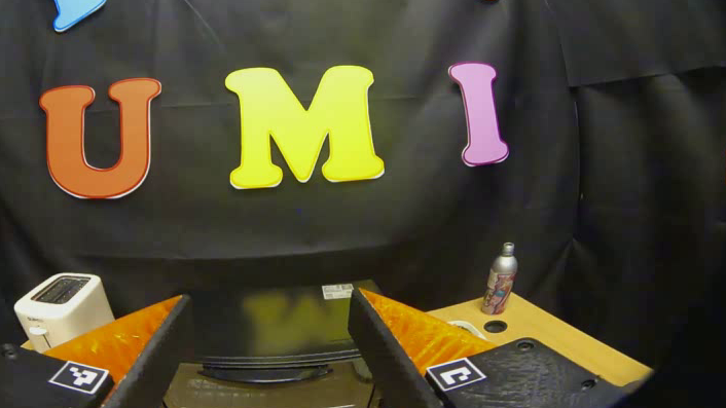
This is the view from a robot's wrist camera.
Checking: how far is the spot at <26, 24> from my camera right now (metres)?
0.336 m.
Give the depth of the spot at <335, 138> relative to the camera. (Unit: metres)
0.638 m.
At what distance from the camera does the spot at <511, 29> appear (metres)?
0.729 m.
